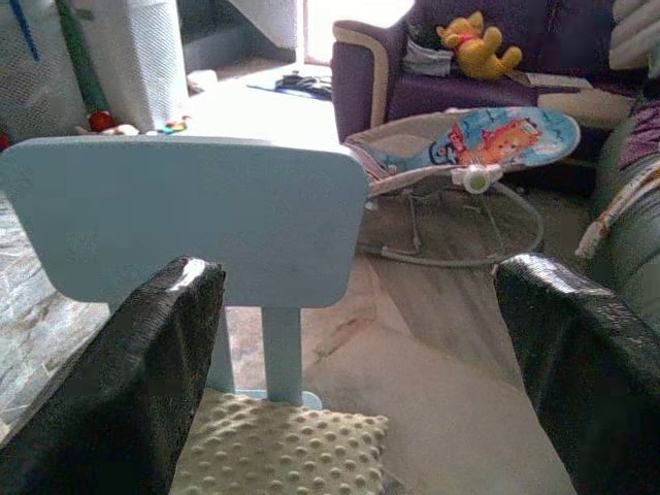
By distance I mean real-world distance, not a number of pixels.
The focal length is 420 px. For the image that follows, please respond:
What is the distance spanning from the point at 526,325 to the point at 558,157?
1.054 metres

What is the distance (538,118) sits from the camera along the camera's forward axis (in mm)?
1151

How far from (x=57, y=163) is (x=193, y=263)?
0.396 meters

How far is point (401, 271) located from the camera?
1.147 metres

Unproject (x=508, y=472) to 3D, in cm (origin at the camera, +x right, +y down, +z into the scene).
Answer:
(32.2, 41.7, 76.8)

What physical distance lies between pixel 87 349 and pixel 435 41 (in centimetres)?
161.8

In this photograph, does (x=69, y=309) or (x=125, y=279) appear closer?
(x=125, y=279)

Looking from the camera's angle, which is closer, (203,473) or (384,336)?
(203,473)

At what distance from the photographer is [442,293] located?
108.6cm

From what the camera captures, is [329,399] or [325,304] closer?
[325,304]

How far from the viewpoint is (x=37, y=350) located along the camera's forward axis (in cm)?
93.5

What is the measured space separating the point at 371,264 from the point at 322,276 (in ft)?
2.374

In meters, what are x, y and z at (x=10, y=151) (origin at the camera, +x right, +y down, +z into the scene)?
(-0.301, -0.088, 0.392)

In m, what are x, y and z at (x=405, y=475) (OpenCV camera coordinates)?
(0.133, 0.420, 0.763)

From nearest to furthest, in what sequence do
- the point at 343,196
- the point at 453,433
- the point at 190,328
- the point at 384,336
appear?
the point at 190,328 < the point at 343,196 < the point at 453,433 < the point at 384,336

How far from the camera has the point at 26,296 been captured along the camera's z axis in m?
1.053

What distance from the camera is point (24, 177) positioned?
1.320 feet

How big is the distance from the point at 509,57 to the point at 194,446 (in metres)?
1.435

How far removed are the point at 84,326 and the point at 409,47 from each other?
1273 millimetres

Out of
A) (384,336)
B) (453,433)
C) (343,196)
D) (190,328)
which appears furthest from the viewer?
(384,336)

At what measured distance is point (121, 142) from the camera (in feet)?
1.272

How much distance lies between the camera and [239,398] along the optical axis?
1.668 ft

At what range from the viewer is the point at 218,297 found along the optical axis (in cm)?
9.6
